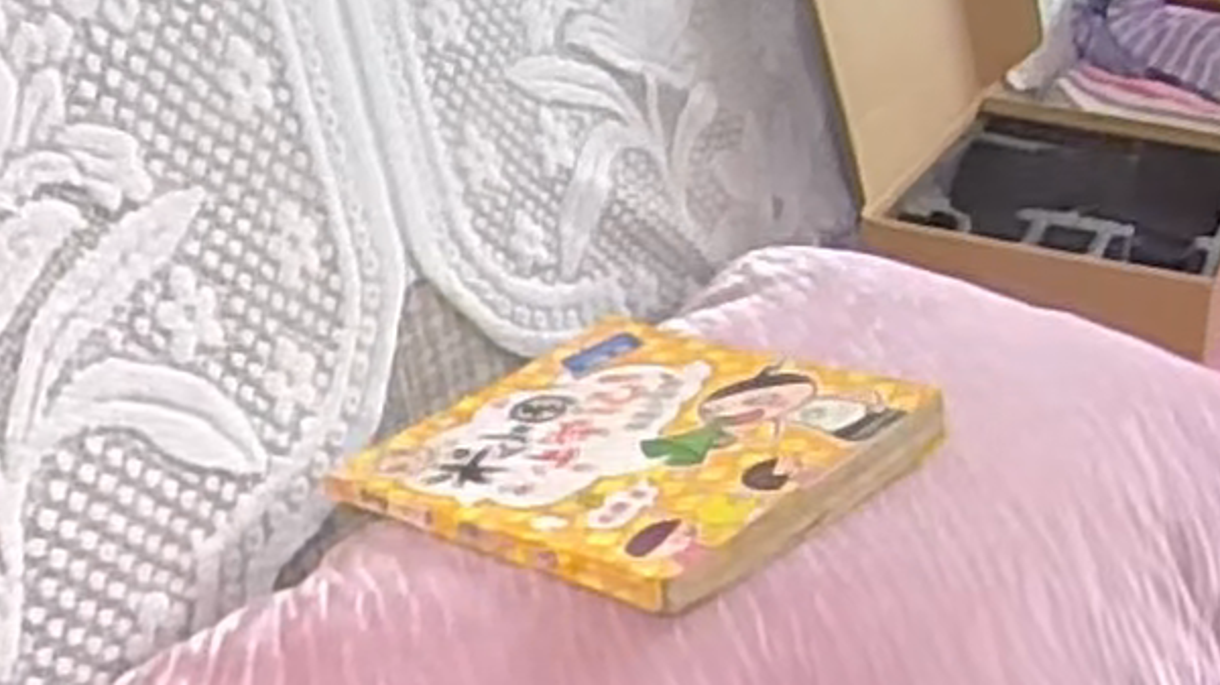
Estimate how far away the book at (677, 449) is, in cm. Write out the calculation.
Opposite edges: (332, 488), (940, 395)
Physical span ~ 26.7 cm
Span in pixels = sqrt((940 - 332)**2 + (488 - 395)**2) = 615 px
Focal length ~ 1550 px
Distance = focal length * physical span / span in pixels = 1550 * 26.7 / 615 = 67.3 cm
